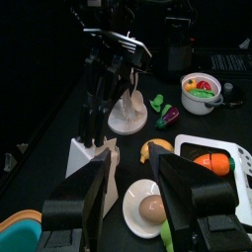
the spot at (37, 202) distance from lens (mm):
384
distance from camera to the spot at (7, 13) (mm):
398
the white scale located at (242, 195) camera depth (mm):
311
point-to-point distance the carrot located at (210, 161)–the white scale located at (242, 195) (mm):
77
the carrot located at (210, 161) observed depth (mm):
326
